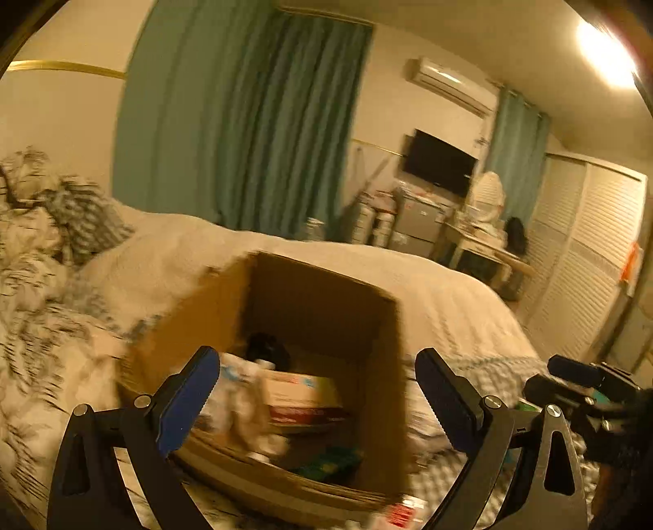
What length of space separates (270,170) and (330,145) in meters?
0.60

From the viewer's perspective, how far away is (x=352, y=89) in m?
1.80

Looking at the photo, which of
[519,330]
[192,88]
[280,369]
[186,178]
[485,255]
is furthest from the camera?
[485,255]

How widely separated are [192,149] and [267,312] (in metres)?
1.38

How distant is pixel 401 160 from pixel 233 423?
241.9 centimetres

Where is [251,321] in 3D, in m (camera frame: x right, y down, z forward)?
(-0.108, 0.067, 0.404)

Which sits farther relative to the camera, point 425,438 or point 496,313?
point 496,313

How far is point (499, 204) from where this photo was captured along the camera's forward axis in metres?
2.12

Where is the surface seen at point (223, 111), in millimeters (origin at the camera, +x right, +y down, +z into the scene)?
(-692, -1262, 1482)

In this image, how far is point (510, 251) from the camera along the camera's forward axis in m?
2.19

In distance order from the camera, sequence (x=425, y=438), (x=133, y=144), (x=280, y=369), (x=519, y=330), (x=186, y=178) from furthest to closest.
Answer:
(x=186, y=178) → (x=133, y=144) → (x=519, y=330) → (x=280, y=369) → (x=425, y=438)

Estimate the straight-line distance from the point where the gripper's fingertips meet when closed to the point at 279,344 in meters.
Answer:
0.24

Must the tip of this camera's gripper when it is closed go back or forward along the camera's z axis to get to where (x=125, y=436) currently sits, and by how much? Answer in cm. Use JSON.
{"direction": "back", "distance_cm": 8.4}

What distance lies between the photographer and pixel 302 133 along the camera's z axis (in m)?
2.05

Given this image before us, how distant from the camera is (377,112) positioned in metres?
1.91

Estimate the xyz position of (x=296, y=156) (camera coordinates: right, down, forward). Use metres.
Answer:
(-0.192, -1.156, 2.153)

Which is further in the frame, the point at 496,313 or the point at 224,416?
the point at 496,313

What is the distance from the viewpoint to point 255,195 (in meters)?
2.36

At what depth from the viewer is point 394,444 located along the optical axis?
0.17 m

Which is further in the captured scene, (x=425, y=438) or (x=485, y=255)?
(x=485, y=255)

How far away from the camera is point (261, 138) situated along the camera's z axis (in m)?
2.09

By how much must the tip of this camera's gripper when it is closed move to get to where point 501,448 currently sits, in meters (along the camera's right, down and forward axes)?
(0.052, 0.012, -0.086)

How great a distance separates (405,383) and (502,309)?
0.67 metres

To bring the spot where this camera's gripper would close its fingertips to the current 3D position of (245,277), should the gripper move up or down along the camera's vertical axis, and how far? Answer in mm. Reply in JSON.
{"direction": "up", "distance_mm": 38}

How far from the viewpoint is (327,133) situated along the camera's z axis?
2.04 meters

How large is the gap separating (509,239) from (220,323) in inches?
117.98

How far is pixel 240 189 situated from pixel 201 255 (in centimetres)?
202.7
